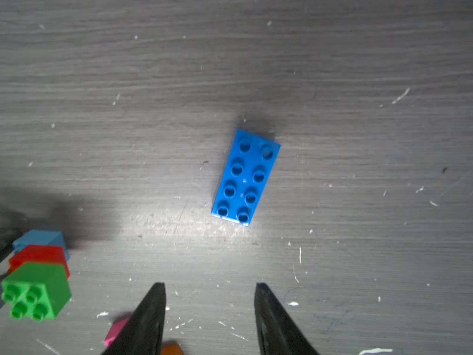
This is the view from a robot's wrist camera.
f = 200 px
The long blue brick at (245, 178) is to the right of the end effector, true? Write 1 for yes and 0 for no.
1

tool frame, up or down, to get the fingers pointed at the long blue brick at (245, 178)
up

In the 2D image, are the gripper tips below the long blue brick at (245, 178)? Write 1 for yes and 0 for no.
1

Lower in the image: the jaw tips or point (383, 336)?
point (383, 336)

